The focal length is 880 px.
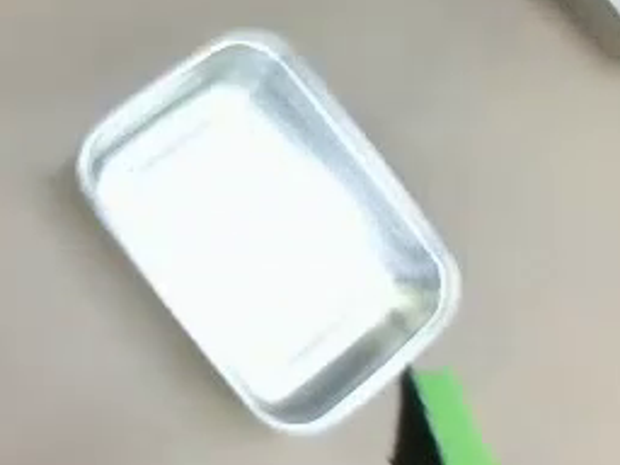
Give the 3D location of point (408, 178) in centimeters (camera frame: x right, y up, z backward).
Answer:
(6.0, 3.2, -52.9)

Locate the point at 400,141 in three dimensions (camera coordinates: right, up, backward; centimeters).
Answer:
(5.6, 5.4, -53.1)

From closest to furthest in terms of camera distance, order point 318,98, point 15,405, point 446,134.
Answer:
1. point 15,405
2. point 318,98
3. point 446,134

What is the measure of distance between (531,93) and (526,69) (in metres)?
0.017

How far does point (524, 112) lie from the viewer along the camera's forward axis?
56.2cm

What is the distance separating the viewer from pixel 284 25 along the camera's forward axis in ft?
1.704

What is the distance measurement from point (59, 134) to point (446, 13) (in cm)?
26.0

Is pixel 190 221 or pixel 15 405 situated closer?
pixel 15 405

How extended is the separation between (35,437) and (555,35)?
1.376ft

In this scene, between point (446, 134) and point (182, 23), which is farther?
point (446, 134)

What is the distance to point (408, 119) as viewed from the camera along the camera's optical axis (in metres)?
0.535

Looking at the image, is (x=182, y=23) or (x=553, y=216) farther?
(x=553, y=216)

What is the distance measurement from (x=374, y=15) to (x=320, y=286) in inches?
6.81

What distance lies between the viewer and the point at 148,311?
470 mm

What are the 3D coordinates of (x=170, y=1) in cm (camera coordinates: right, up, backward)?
(-8.0, 13.6, -50.0)

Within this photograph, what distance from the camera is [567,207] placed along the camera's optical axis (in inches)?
22.11

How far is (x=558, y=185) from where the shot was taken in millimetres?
562

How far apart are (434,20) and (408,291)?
17.4cm

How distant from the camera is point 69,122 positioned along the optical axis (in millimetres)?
471

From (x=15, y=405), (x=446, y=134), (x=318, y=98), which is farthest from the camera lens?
(x=446, y=134)

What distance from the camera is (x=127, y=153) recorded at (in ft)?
1.562

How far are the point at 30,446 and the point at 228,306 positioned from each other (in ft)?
0.434

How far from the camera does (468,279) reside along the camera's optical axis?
1.745 feet
